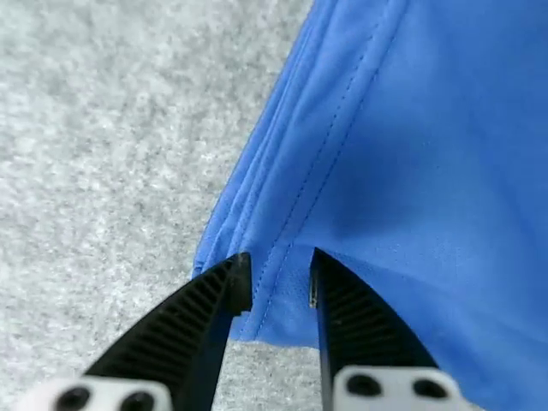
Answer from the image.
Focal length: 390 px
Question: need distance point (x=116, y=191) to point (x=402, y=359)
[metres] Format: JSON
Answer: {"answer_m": 0.104}

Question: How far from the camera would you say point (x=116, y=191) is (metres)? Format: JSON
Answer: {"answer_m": 0.137}

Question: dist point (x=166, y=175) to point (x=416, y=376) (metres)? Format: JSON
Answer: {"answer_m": 0.095}

